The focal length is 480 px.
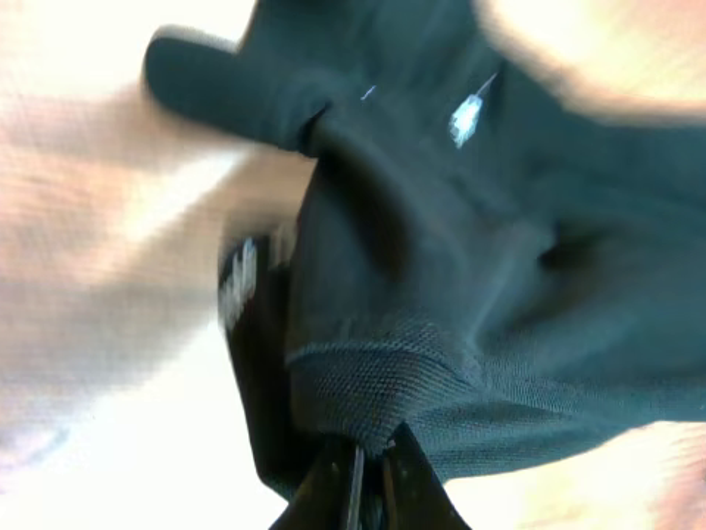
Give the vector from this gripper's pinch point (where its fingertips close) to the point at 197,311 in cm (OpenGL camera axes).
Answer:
(-10.5, 0.3, -22.5)

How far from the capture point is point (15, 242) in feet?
0.928

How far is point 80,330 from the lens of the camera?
30.0 cm

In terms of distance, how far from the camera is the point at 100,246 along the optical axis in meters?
0.297

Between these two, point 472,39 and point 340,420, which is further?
point 472,39

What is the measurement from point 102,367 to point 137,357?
21mm

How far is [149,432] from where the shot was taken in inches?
12.62

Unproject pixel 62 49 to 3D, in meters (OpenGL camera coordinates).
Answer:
(-0.166, 0.123, -0.278)

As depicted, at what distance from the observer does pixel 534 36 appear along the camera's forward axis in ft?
1.227

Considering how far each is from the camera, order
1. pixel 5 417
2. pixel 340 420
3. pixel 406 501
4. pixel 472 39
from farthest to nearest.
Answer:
pixel 472 39
pixel 5 417
pixel 340 420
pixel 406 501

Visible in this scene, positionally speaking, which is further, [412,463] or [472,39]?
[472,39]

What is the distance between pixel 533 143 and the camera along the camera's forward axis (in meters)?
0.370

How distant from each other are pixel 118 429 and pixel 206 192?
16.4 centimetres

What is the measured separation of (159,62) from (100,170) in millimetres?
73

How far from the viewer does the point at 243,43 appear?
1.009 ft

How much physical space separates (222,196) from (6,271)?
0.130 metres

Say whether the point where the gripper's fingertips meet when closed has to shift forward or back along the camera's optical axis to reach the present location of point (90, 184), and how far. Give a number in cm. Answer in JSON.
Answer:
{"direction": "forward", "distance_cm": 19.6}

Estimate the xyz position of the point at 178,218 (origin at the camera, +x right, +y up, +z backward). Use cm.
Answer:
(-11.1, 2.9, -30.9)

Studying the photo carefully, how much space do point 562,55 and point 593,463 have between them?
38.0 cm

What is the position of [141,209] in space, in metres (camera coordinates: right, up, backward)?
(-0.131, 0.034, -0.302)

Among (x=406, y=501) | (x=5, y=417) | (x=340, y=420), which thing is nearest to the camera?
(x=406, y=501)

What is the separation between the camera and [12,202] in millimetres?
280

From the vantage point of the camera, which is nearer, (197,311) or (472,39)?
(197,311)

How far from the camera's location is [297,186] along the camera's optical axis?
33.0 centimetres

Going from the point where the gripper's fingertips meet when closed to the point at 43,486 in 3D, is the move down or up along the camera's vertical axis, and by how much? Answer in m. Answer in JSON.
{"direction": "down", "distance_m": 0.105}

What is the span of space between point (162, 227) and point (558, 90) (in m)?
0.323

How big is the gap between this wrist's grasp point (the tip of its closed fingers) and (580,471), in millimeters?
451
